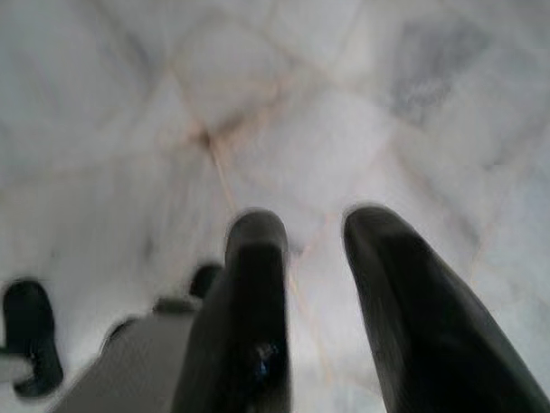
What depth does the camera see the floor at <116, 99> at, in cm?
63.9cm

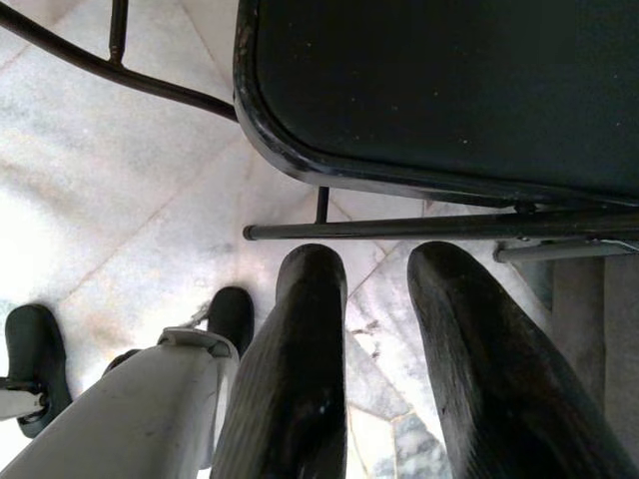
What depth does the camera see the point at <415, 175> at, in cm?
28.7cm

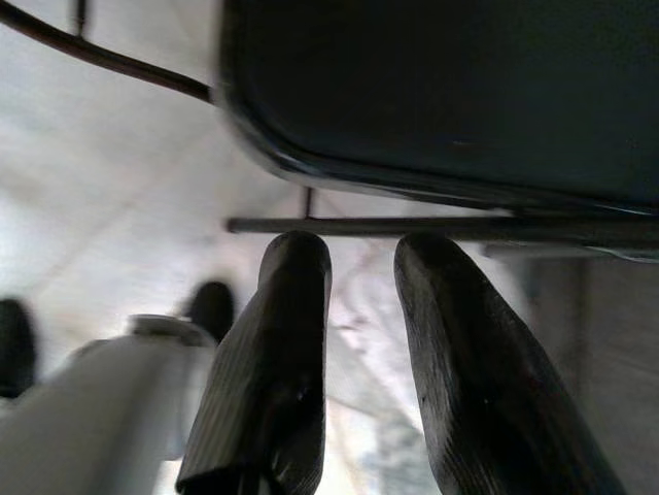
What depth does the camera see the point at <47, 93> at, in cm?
59.1cm

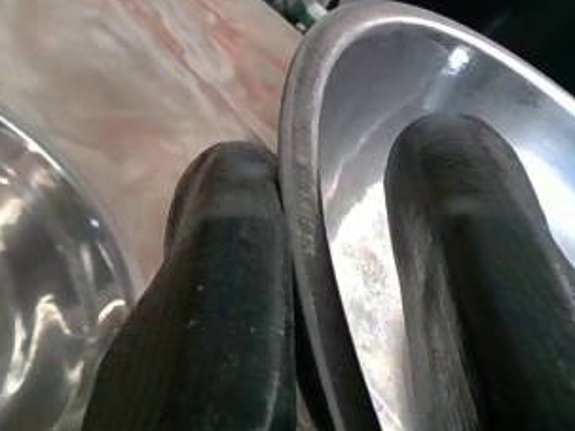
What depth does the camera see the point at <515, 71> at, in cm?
18.9cm

